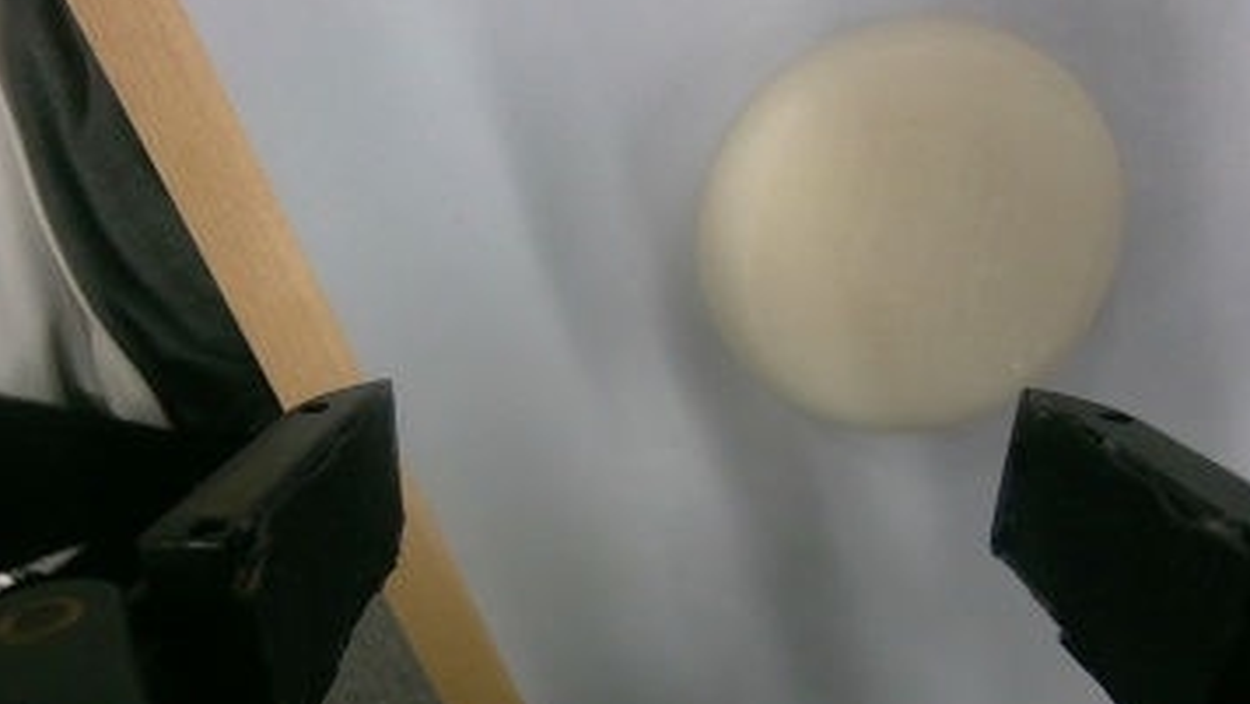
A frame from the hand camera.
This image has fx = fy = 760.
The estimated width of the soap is 2.4 inches.
